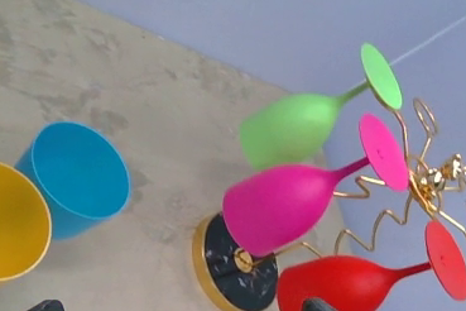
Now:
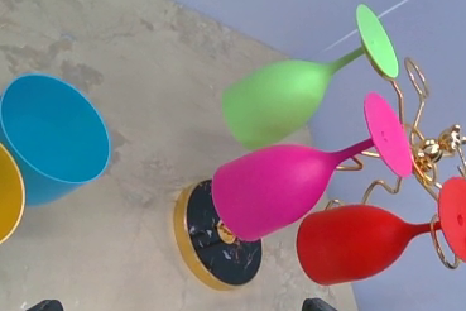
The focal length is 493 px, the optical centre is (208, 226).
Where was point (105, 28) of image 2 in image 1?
[131, 78]
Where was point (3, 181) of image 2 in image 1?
[32, 215]
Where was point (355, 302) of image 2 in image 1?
out of view
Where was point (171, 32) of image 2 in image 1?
[193, 80]
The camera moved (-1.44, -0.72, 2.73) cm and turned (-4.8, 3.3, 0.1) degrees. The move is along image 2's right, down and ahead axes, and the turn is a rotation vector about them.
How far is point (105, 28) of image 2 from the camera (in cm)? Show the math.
Match in image 1: (131, 78)
Lens distortion: small
With the camera's turn undone = (131, 78) rotated by (4.8, -3.3, -0.1) degrees = (99, 30)
Parallax in x = 99 - 105 = -6 px, too small to triangulate
Depth by eye ≈ 65.1 cm
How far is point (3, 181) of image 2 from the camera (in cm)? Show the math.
Match in image 1: (32, 215)
Lens distortion: small
With the camera's turn undone = (32, 215) rotated by (4.8, -3.3, -0.1) degrees = (-2, 173)
Parallax in y = 173 - 181 = -8 px, too small to triangulate
Depth by eye ≈ 31.4 cm
